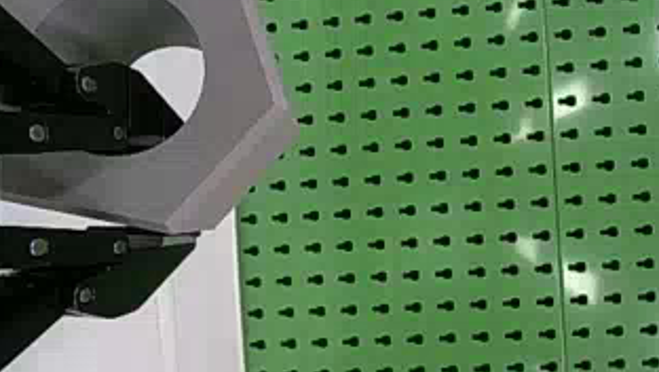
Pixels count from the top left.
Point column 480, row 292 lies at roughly 0.69 m from the camera.
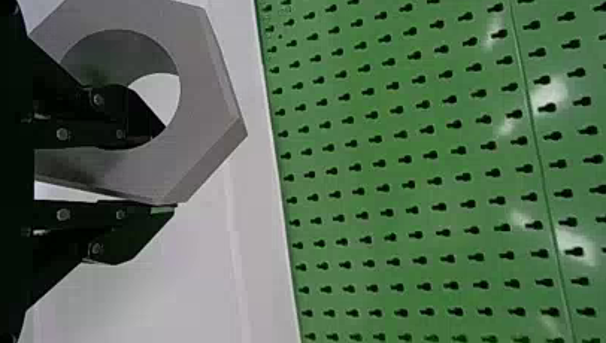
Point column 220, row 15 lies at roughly 0.63 m from the camera.
